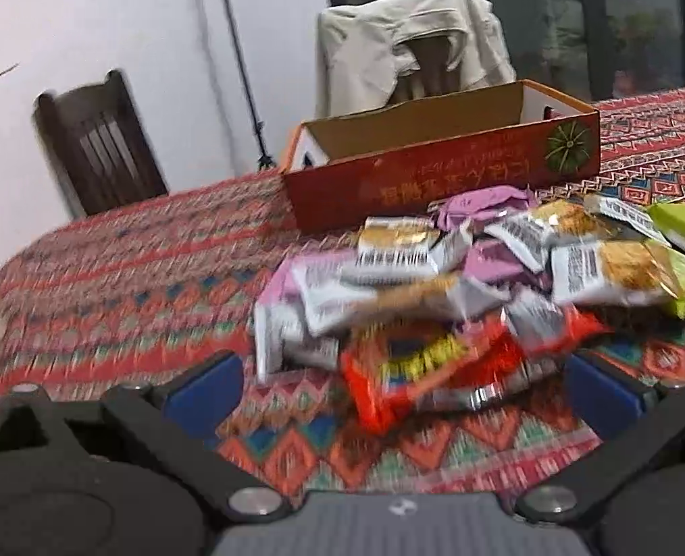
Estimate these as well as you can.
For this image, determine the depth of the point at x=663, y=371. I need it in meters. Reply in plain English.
Relative to the camera, the point at x=663, y=371 sits at a depth of 0.234 meters.
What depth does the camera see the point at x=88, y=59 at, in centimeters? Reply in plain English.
From the viewpoint of this photo, the point at x=88, y=59 is 97.3 centimeters away.
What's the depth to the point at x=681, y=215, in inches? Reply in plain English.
Relative to the camera, the point at x=681, y=215 sits at a depth of 12.2 inches.
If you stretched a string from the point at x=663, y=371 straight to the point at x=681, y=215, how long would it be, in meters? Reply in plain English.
Measured point to point, the point at x=663, y=371 and the point at x=681, y=215 are 0.145 meters apart.
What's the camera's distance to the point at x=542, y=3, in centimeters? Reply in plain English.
The camera sees the point at x=542, y=3 at a depth of 186.2 centimeters.
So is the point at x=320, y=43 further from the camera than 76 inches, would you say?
No.
